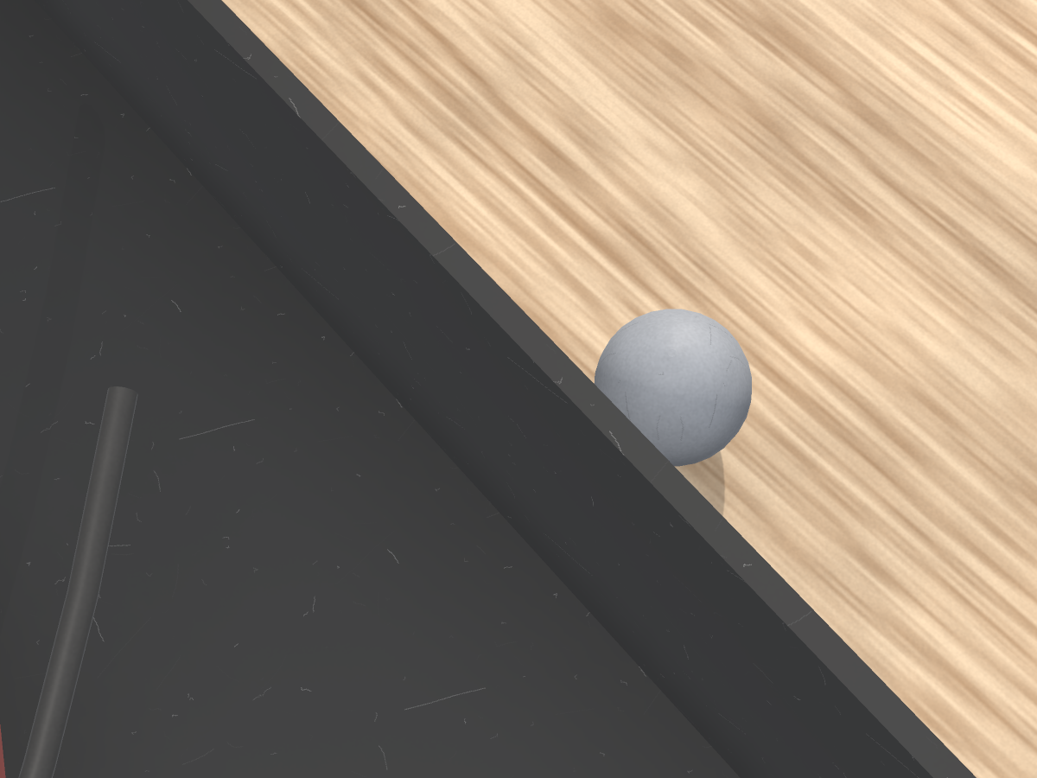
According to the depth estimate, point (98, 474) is 37cm from the camera.
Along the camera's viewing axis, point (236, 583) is 40cm out.
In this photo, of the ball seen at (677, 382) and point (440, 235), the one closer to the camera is point (440, 235).
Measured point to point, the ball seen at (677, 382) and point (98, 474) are 12cm apart.
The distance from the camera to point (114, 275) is 44cm.
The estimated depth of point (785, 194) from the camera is 44cm.
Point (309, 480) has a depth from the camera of 41cm.
